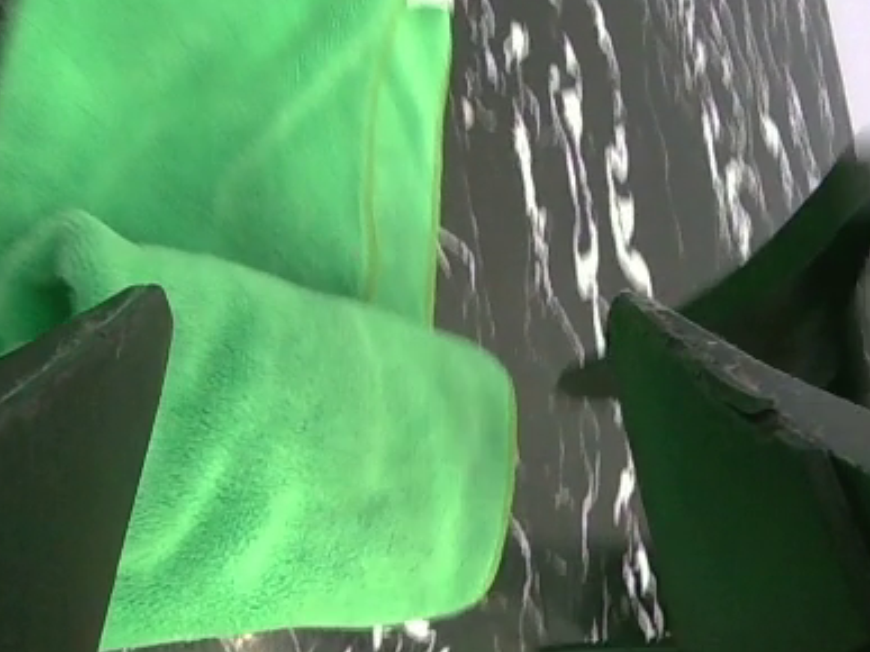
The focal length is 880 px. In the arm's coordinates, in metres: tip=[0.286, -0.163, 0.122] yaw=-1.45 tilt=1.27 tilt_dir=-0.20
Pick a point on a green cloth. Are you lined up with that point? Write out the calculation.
Green cloth: pixel (223, 68)
Spot straight below the gripper: (76, 360)
Error right in the picture ≈ 0.033 m
Error up in the picture ≈ 0.091 m
Picture right, in the arm's axes = (cos(yaw), sin(yaw)) = (cos(-1.45), sin(-1.45)) = (0.121, -0.993)
Picture up, in the arm's axes = (-sin(yaw), cos(yaw)) = (0.993, 0.121)
Move = error right · picture right + error up · picture up = 0.033 · (0.121, -0.993) + 0.091 · (0.993, 0.121) = (0.094, -0.022) m
Target = tip + move = (0.286, -0.163) + (0.094, -0.022) = (0.380, -0.185) m
Distance to move = √(0.094² + (-0.022)²) = 0.097 m
Lined up (within 0.02 m)? 0.097 ≥ 0.02, so no
